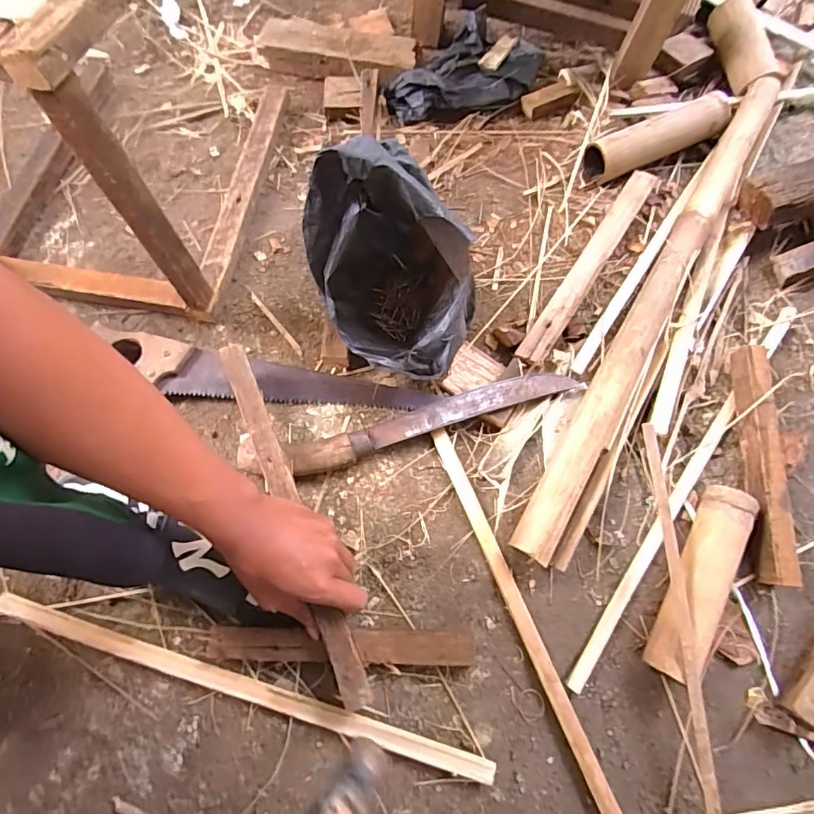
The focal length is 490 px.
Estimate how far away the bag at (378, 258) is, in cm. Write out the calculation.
Edges: (345, 141), (441, 379)
Real span ≈ 26.1 cm
Span in pixels = √((441 - 345)² + (379 - 141)²) = 257 px
Depth = focal length · real span / span in pixels = 490 · 26.1 / 257 = 49.8 cm
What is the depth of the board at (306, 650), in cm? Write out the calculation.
Edges: (208, 639), (474, 648)
Real span ≈ 25.0 cm
Span in pixels = √((474 - 208)² + (648 - 639)²) = 266 px
Depth = focal length · real span / span in pixels = 490 · 25.0 / 266 = 46.1 cm
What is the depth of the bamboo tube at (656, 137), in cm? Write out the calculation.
Edges: (582, 169), (732, 105)
Real span ≈ 21.0 cm
Span in pixels = √((732 - 582)² + (169 - 105)²) = 163 px
Depth = focal length · real span / span in pixels = 490 · 21.0 / 163 = 63.1 cm
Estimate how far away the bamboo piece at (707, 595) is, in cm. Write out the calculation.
Edges: (737, 489), (667, 676)
Real span ≈ 19.0 cm
Span in pixels = √((737 - 667)² + (676 - 489)²) = 200 px
Depth = focal length · real span / span in pixels = 490 · 19.0 / 200 = 46.5 cm
